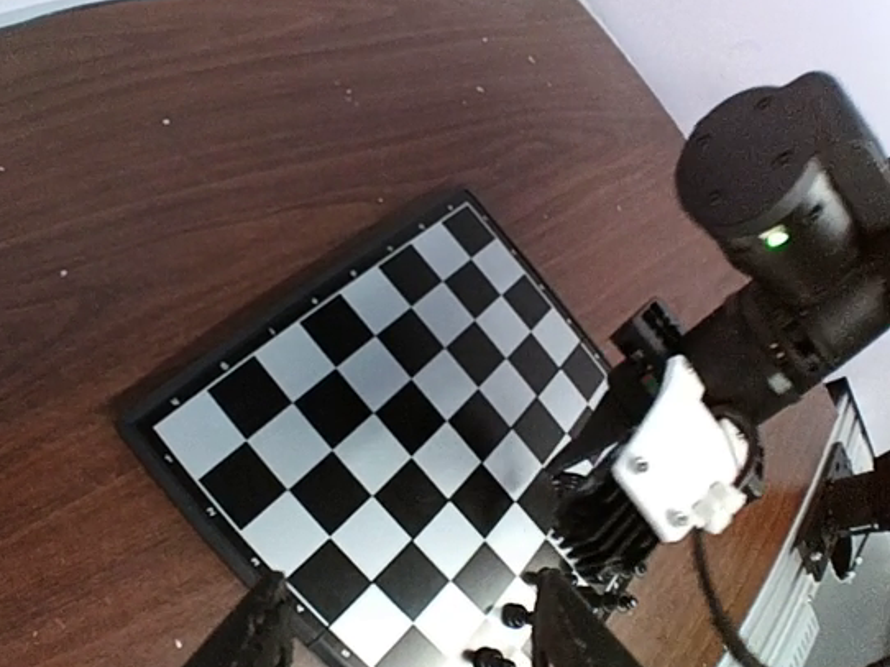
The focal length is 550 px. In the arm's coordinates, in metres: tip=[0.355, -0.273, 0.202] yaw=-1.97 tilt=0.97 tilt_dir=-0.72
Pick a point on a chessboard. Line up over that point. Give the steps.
Chessboard: pixel (358, 446)
Spot straight below the gripper: (252, 578)
Gap right in the image: about 0.047 m
Gap up in the image: about 0.073 m
Image right, in the arm's axes = (cos(yaw), sin(yaw)) = (cos(-1.97), sin(-1.97)) = (-0.389, -0.921)
Image up, in the arm's axes = (-sin(yaw), cos(yaw)) = (0.921, -0.389)
Move = gap right * image right + gap up * image up = 0.047 * (-0.389, -0.921) + 0.073 * (0.921, -0.389) = (0.049, -0.072) m
Goal = tip + move = (0.355, -0.273) + (0.049, -0.072) = (0.404, -0.345) m
Length of the move = sqrt(0.049^2 + (-0.072)^2) = 0.087 m
Lined up before the move (within 0.02 m)? 0.087 >= 0.02, so no
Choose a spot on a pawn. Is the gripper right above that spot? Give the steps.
Pawn: pixel (490, 662)
Spot straight below the gripper: (252, 578)
Gap right in the image: about 0.129 m
Gap up in the image: about -0.046 m
Image right, in the arm's axes = (cos(yaw), sin(yaw)) = (cos(-1.97), sin(-1.97)) = (-0.389, -0.921)
Image up, in the arm's axes = (-sin(yaw), cos(yaw)) = (0.921, -0.389)
Move = gap right * image right + gap up * image up = 0.129 * (-0.389, -0.921) + (-0.046) * (0.921, -0.389) = (-0.093, -0.101) m
Goal = tip + move = (0.355, -0.273) + (-0.093, -0.101) = (0.262, -0.374) m
Length of the move = sqrt((-0.093)^2 + (-0.101)^2) = 0.137 m
Lined up (within 0.02 m)? 0.137 >= 0.02, so no
